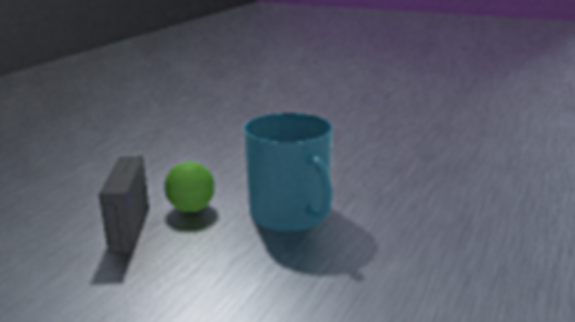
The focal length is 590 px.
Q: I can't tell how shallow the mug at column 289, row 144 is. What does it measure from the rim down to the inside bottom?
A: roughly 9.2 centimeters
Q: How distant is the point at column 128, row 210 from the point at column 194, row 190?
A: roughly 8.6 centimeters
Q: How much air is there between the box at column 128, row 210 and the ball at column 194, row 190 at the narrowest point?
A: roughly 2.0 centimeters
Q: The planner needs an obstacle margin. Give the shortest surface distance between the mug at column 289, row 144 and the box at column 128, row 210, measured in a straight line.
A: roughly 11.1 centimeters
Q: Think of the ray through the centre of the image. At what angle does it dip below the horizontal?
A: roughly 23 deg
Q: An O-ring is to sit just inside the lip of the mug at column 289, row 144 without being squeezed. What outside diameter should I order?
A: roughly 9.1 centimeters
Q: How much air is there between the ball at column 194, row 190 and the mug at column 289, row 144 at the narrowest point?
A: roughly 3.7 centimeters
